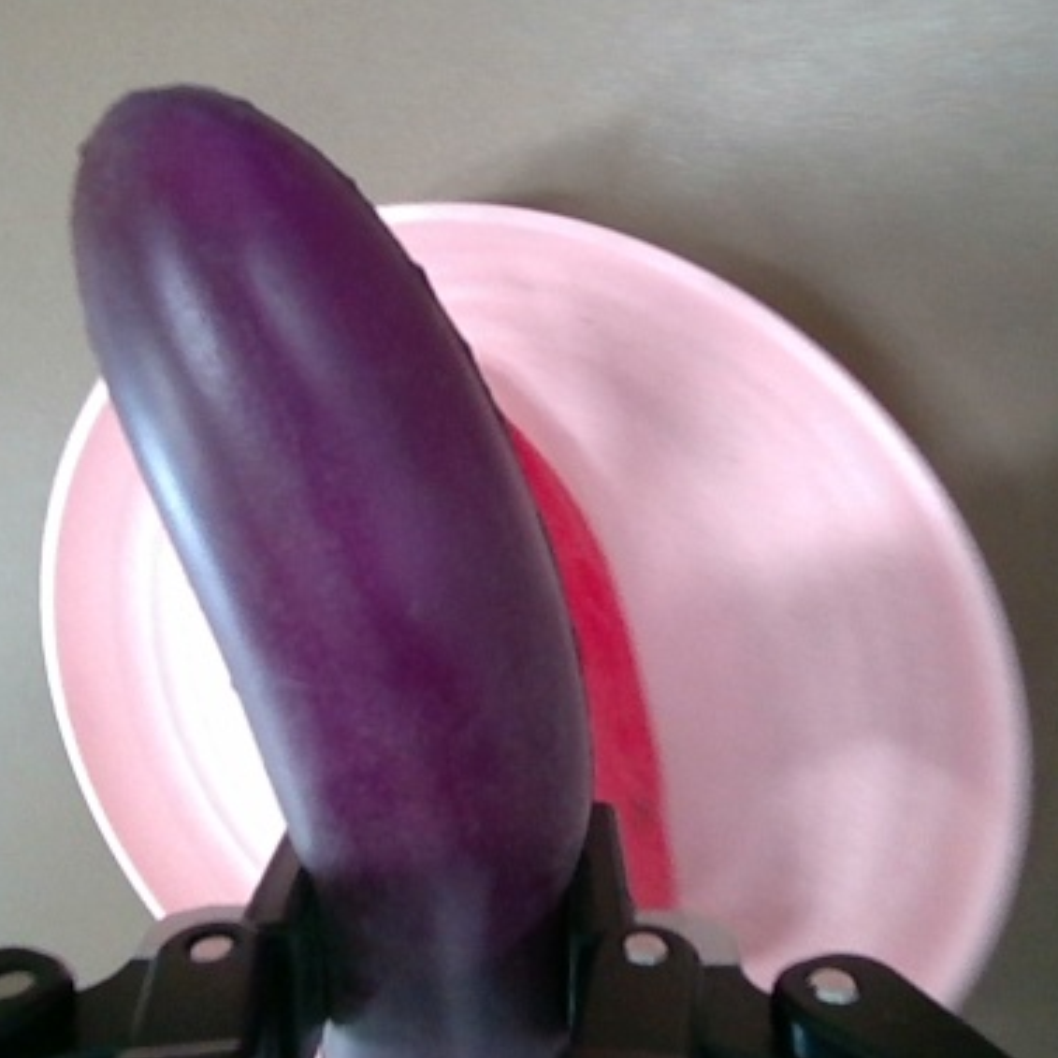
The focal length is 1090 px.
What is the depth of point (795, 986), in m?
0.109
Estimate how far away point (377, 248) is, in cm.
11.7
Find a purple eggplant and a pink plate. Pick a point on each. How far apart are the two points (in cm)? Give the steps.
Purple eggplant: at (318, 433), depth ≈ 11.2 cm
Pink plate: at (815, 624), depth ≈ 19.2 cm
Difference in the image plane ≈ 7.9 cm
Depth difference = 19.2 - 11.2 = 8.0 cm
Straight-line distance = sqrt(difference in the image plane^2 + depth difference^2) = sqrt(7.9^2 + 8.0^2) = 11.2 cm
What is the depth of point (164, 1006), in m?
0.103
